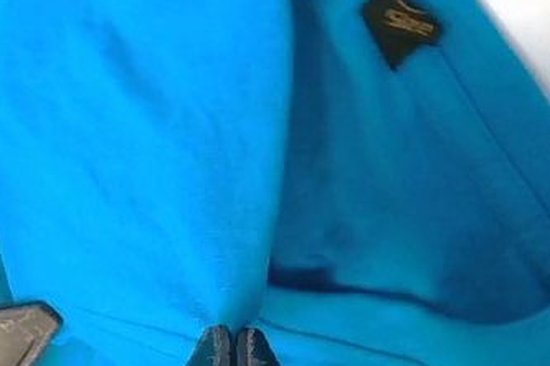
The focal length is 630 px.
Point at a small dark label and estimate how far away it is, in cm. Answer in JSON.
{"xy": [398, 23], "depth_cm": 15.7}
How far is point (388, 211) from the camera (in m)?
0.184
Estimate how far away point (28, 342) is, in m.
0.287
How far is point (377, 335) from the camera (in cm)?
20.0
